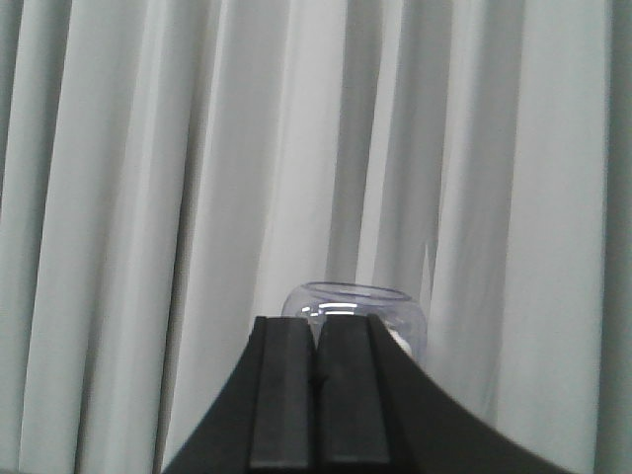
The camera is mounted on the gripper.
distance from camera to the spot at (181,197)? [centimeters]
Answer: 80.6
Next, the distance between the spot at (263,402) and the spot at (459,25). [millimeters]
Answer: 754
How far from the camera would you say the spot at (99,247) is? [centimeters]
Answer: 82.2
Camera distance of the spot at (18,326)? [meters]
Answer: 0.802
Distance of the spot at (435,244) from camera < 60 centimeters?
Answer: no
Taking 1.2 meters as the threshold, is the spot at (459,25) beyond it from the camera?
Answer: no
